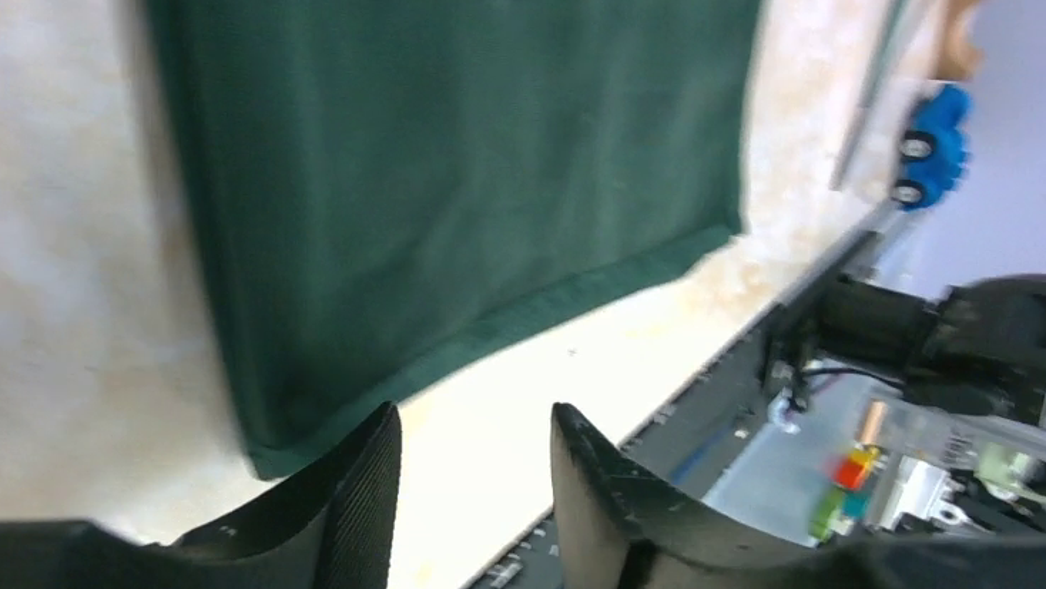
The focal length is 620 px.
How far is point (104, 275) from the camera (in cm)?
11.8
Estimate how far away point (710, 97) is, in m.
0.25
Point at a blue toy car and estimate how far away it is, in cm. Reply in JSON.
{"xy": [934, 153], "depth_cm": 48.5}
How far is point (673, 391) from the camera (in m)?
0.34
